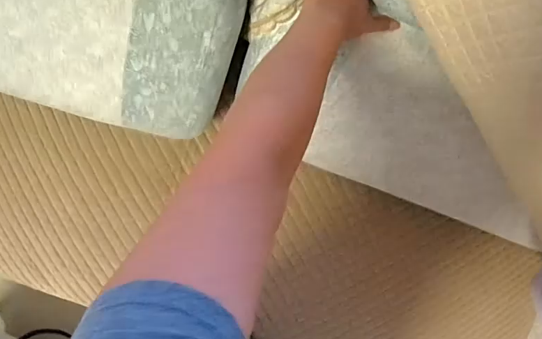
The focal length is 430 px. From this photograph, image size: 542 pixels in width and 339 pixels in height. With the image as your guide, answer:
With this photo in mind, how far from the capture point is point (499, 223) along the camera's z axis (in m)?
0.807

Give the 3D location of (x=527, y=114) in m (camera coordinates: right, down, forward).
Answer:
(0.248, -0.062, 0.365)

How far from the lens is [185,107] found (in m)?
0.672

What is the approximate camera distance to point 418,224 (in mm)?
890

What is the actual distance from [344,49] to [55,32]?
44.0cm

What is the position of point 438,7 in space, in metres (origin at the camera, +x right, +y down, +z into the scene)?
(0.158, -0.165, 0.378)

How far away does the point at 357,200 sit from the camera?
876 mm

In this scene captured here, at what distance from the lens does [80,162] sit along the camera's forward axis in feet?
2.664

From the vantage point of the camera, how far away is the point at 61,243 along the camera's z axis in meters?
0.825

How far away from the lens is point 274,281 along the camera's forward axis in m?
0.848

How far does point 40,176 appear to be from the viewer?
79.8 centimetres

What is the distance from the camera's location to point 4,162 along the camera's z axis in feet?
2.584

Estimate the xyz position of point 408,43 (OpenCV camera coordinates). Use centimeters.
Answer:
(18.8, -18.2, 56.4)
